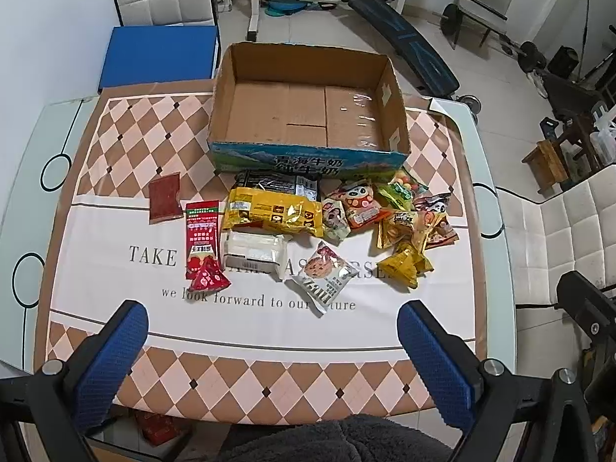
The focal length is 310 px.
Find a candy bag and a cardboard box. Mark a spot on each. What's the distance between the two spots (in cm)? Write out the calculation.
Candy bag: at (325, 273), depth: about 45.0 cm
Cardboard box: at (292, 109), depth: about 56.4 cm
Offset in the image plane: about 29.2 cm
Depth offset = 56.4 - 45.0 = 11.4 cm
Straight-line distance = sqrt(offset in the image plane^2 + depth offset^2) = sqrt(29.2^2 + 11.4^2) = 31.3 cm
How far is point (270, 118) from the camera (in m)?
0.555
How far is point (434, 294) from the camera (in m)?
0.444
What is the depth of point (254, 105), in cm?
56.8
